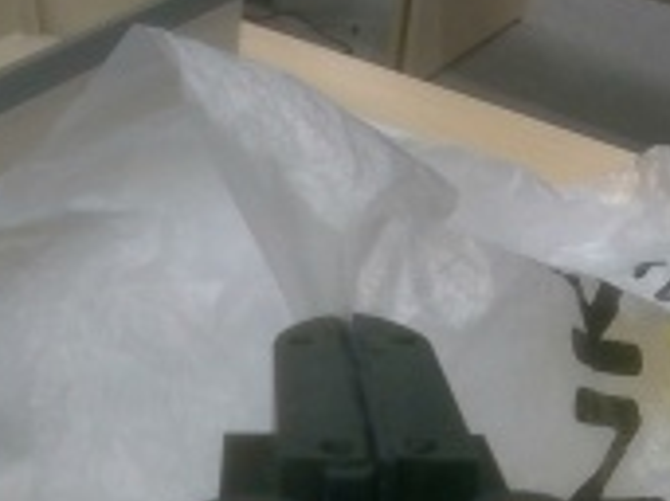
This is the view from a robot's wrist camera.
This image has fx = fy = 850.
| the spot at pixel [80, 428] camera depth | 11.4 in |
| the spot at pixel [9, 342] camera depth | 12.6 in |
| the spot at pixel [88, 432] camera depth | 11.4 in |
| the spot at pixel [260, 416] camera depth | 11.8 in |
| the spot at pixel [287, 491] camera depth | 3.1 in |
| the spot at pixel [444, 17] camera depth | 79.2 in |
